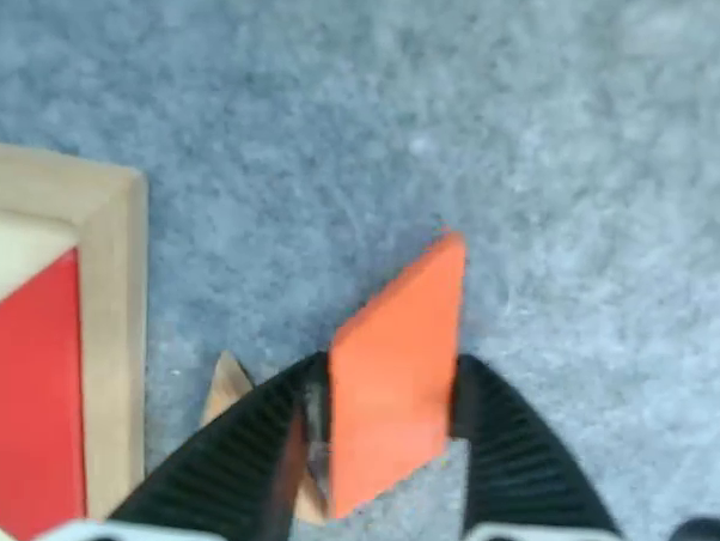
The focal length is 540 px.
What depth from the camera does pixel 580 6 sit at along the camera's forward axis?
0.287 ft

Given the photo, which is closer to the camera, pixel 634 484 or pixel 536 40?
pixel 536 40

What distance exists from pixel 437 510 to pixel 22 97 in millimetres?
126

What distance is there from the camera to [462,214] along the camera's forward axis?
0.10 m

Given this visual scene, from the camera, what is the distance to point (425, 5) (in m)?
0.09

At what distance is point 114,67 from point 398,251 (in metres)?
0.06

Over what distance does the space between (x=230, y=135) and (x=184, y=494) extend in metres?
0.06

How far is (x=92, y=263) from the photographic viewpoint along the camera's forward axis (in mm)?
102

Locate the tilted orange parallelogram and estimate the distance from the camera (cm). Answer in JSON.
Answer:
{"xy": [397, 342], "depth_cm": 10.3}

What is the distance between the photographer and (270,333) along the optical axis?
0.12 m

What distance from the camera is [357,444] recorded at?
0.12m

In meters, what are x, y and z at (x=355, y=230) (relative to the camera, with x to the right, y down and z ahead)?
(-0.001, -0.008, 0.106)

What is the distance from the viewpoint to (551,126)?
0.10 metres

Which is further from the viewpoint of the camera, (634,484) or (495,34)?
(634,484)

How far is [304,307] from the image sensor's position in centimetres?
11.3

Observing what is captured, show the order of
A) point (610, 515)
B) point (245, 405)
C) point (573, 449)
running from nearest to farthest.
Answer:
point (610, 515)
point (245, 405)
point (573, 449)

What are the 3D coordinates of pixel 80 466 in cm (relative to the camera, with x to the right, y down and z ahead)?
(-6.3, 4.4, 12.3)

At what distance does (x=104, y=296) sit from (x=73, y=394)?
0.03 metres
